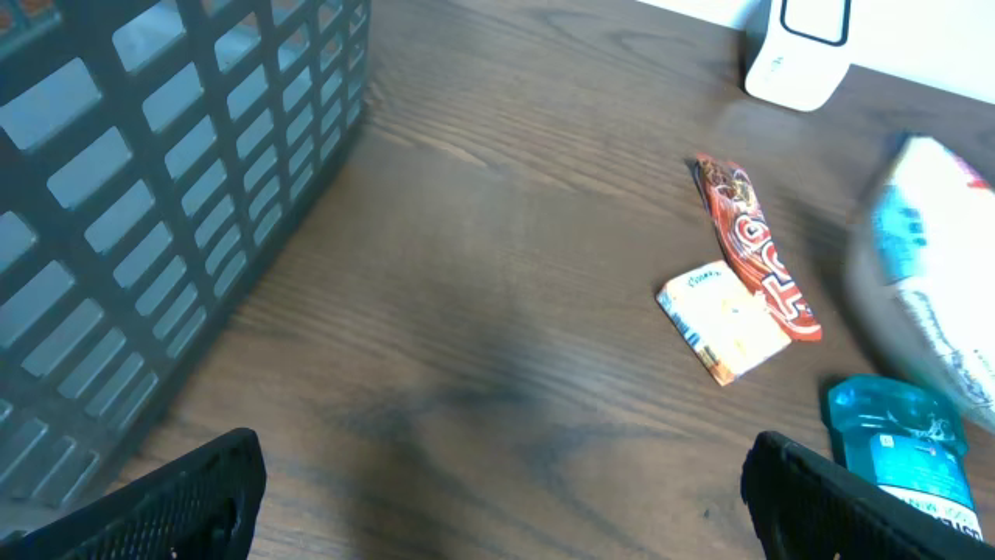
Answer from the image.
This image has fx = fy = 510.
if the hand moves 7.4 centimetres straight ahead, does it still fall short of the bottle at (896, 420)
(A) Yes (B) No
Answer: A
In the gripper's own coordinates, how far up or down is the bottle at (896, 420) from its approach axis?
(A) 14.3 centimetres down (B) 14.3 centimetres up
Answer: A
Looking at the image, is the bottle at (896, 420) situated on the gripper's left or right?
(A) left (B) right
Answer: B
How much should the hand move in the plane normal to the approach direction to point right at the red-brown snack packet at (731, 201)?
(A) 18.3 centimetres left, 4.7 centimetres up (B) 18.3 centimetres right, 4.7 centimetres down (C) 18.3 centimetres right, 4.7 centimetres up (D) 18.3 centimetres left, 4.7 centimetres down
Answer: B
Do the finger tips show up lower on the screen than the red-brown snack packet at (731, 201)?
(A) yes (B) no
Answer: A
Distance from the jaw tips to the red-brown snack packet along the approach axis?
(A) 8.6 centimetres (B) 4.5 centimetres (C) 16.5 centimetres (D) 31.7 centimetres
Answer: D
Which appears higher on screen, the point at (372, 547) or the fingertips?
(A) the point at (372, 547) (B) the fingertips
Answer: B
